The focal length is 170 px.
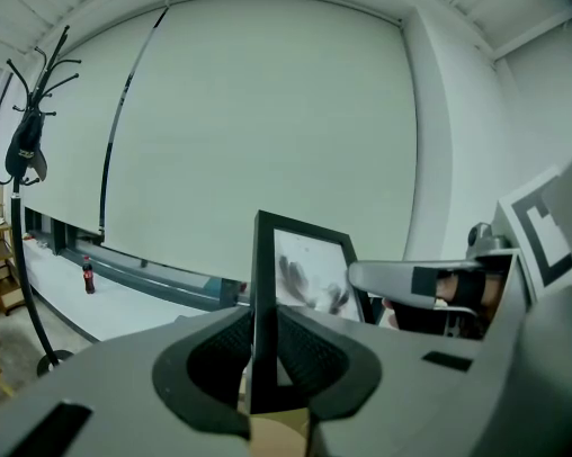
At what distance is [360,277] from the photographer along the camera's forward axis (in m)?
0.142

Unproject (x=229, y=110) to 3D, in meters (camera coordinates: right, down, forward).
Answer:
(-0.254, -0.555, 0.670)

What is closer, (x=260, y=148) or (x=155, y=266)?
(x=260, y=148)

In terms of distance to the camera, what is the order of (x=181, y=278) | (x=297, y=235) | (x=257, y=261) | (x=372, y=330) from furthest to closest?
(x=181, y=278), (x=297, y=235), (x=257, y=261), (x=372, y=330)

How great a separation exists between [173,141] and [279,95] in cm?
56.0

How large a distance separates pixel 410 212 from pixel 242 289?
1.193 meters

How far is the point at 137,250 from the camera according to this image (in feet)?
2.350

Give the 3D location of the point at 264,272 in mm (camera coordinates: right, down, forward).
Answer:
(-17, 35, 129)

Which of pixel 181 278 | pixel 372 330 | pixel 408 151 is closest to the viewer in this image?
pixel 372 330

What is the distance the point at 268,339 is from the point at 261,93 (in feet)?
3.012

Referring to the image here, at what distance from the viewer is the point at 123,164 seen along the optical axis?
64.7cm

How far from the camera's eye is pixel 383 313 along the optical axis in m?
0.931

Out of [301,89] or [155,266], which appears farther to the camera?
[155,266]

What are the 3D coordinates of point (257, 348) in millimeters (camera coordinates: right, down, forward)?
(-18, 83, 102)

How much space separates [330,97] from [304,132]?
9.58 inches

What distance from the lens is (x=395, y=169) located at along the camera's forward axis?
0.783 meters

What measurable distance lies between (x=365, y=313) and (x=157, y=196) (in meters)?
0.924

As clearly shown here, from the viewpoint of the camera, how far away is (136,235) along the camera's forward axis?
2.316ft

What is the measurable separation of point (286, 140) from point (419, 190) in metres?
0.750

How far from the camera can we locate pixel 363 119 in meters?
0.734

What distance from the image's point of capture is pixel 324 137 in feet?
2.390

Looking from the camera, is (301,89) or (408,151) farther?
(408,151)

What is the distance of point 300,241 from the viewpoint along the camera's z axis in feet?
0.513
